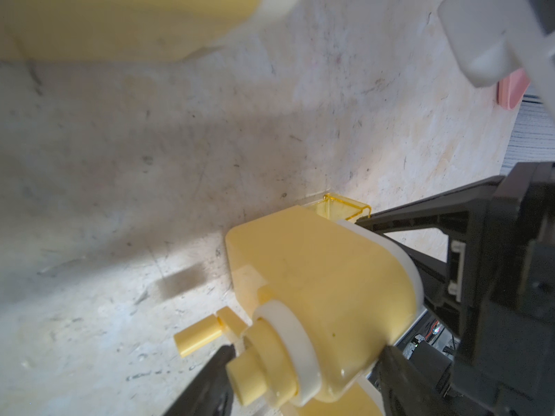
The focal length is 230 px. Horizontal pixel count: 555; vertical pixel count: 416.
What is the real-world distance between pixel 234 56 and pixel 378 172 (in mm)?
137

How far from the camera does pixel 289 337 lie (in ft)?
0.230

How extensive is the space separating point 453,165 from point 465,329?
0.267 m

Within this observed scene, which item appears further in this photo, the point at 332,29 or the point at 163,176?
the point at 332,29

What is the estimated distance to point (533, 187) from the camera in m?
0.075

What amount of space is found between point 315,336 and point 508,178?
9.3cm

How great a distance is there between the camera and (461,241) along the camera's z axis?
87 mm

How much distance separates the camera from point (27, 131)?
7.7 centimetres

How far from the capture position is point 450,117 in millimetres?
233

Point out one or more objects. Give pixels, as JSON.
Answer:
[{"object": "clear yellow tray", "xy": [341, 208]}]

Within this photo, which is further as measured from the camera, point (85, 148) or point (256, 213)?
point (256, 213)

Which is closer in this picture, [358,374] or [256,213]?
[358,374]

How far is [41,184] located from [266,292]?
81mm

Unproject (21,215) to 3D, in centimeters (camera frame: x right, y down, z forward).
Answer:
(-8.1, 0.2, 8.1)

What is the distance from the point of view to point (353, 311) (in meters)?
0.075

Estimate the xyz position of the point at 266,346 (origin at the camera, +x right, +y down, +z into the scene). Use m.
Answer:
(-0.003, 0.039, 0.070)

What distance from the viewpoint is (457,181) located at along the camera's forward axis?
0.302 meters

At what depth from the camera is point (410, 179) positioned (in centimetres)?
22.4
